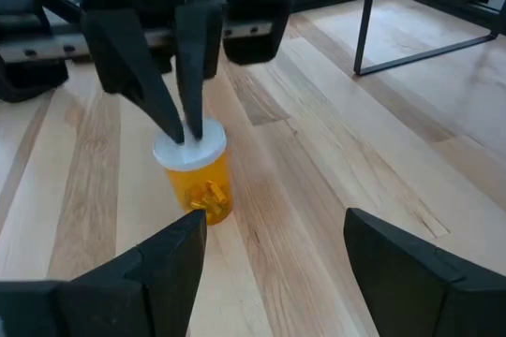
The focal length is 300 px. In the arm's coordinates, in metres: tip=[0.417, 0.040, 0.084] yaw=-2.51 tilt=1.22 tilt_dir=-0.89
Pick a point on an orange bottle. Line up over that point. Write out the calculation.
Orange bottle: at (192, 178)
Going straight down, the gripper lands at: (290, 325)
Error right in the image ~ -0.050 m
Error up in the image ~ 0.066 m
Image right, in the arm's axes = (cos(yaw), sin(yaw)) = (cos(-2.51), sin(-2.51)) = (-0.807, -0.590)
Image up, in the arm's axes = (-sin(yaw), cos(yaw)) = (0.590, -0.807)
Move = error right * image right + error up * image up = -0.050 * (-0.807, -0.590) + 0.066 * (0.590, -0.807) = (0.079, -0.024) m
Goal = tip + move = (0.417, 0.040) + (0.079, -0.024) = (0.496, 0.016) m
Distance to move = sqrt(0.079**2 + (-0.024)**2) = 0.083 m
Lined up already (within 0.02 m)? 0.083 >= 0.02, so no
